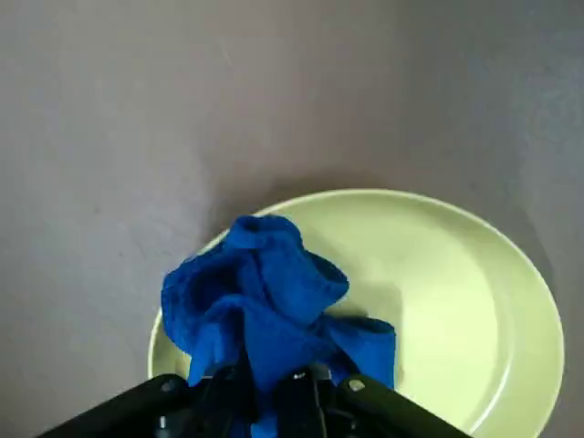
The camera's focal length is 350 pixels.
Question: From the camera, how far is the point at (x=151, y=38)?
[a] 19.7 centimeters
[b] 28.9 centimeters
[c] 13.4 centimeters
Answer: [c]

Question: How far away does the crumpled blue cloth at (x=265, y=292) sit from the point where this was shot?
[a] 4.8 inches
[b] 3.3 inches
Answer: [a]

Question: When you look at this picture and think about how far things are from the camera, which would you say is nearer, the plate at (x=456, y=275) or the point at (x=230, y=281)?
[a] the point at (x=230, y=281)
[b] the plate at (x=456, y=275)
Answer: [a]

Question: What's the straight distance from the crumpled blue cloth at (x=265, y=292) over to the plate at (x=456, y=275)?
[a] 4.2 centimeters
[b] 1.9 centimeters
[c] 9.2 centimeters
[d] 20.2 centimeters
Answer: [c]

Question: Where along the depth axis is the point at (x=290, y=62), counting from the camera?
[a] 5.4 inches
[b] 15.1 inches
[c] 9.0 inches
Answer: [a]

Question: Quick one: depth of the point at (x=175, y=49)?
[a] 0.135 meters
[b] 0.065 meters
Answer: [a]

